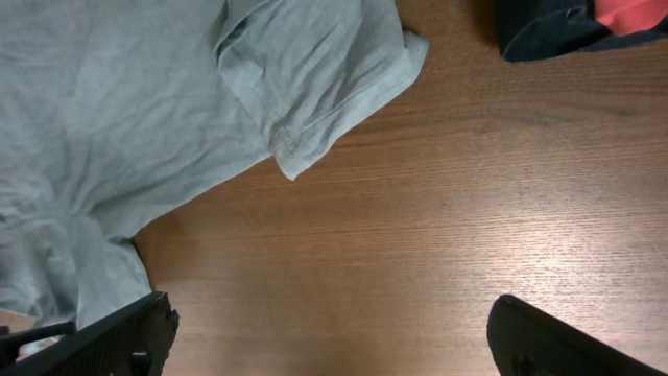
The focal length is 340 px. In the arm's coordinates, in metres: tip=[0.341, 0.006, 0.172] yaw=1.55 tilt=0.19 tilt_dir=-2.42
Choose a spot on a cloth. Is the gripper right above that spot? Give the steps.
Cloth: pixel (629, 16)
Spot straight below the gripper: (361, 166)
Offset right in the picture ~ 0.141 m
Offset up in the picture ~ 0.098 m
Picture right, in the arm's axes = (cos(yaw), sin(yaw)) = (cos(1.55), sin(1.55)) = (0.021, 1.000)
Picture up, in the arm's axes = (-sin(yaw), cos(yaw)) = (-1.000, 0.021)
Move = offset right * picture right + offset up * picture up = 0.141 * (0.021, 1.000) + 0.098 * (-1.000, 0.021) = (-0.095, 0.143) m
Goal = tip + move = (0.341, 0.006) + (-0.095, 0.143) = (0.246, 0.149) m
Length of the move = sqrt((-0.095)**2 + 0.143**2) = 0.172 m
Lined up (within 0.02 m)? 0.172 >= 0.02, so no
